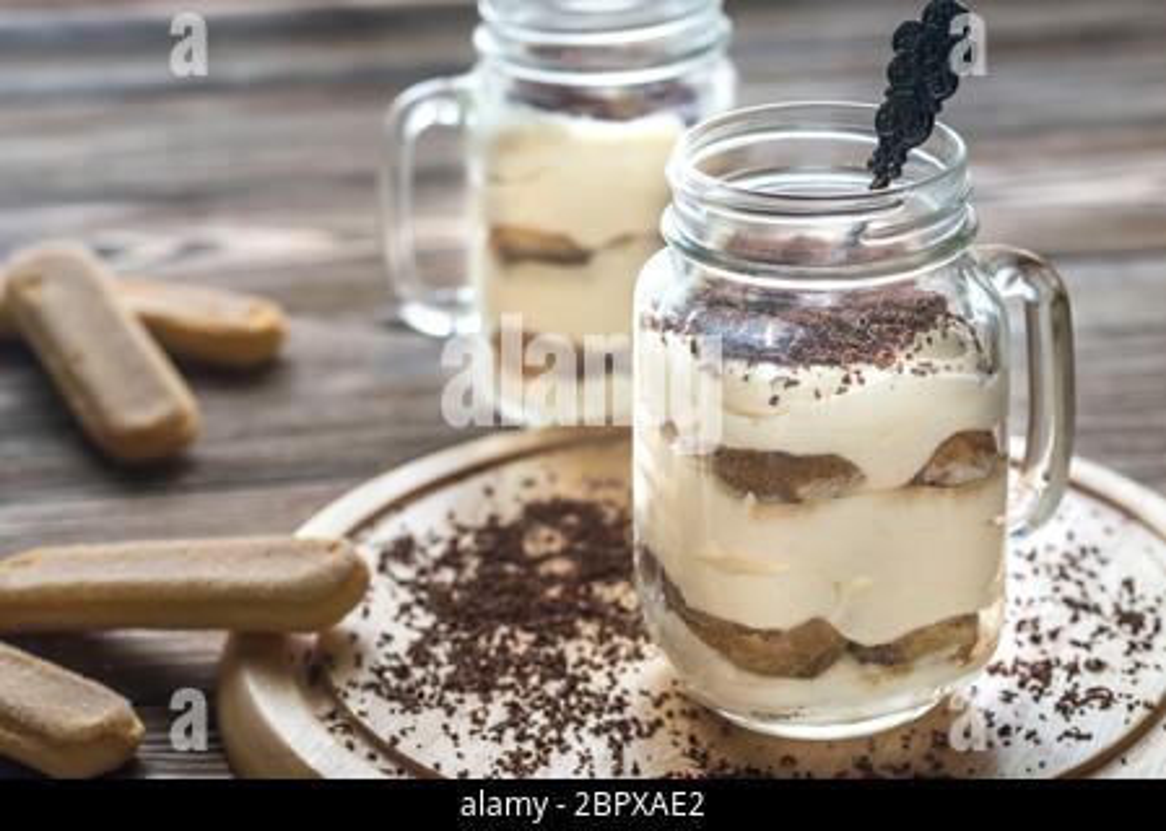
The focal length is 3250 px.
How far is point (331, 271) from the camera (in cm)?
94.9
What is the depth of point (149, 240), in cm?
96.9
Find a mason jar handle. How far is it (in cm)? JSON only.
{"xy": [1042, 380], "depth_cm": 70.4}
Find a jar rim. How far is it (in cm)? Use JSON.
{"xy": [814, 193], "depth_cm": 68.5}
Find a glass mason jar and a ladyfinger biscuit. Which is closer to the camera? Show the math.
Glass mason jar: at (832, 421), depth ≈ 64.9 cm
Ladyfinger biscuit: at (206, 320), depth ≈ 88.5 cm
Compare the depths: 64.9 < 88.5
Closer: glass mason jar
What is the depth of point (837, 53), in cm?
110.0
